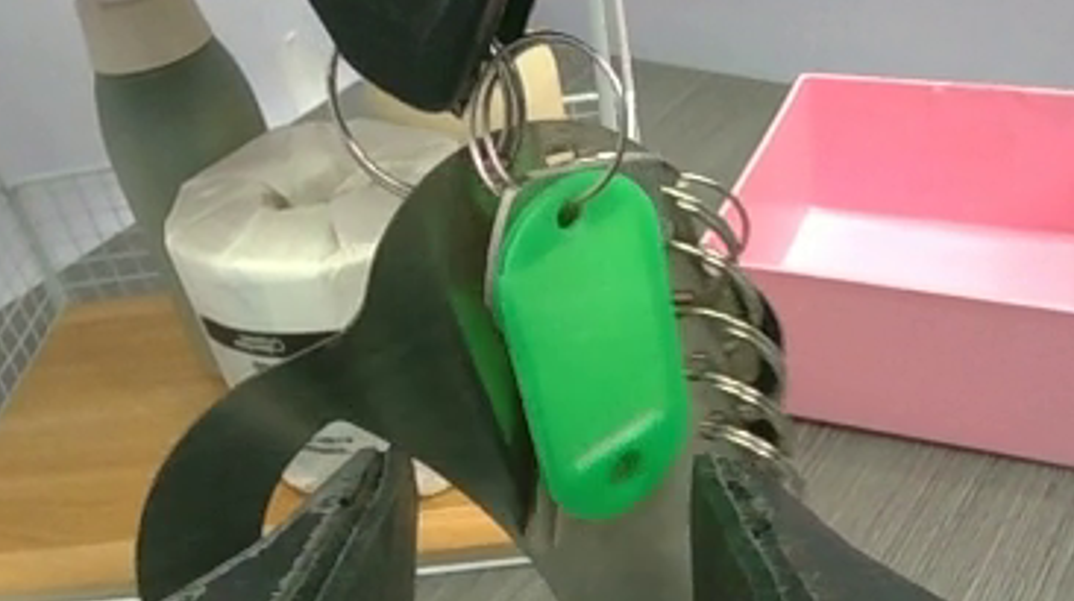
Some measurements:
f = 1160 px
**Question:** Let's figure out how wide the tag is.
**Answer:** Around 0.8 inches

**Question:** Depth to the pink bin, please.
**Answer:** Around 19.7 inches

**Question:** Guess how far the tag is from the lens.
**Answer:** Around 5.1 inches

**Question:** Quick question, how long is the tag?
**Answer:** Around 1.6 inches

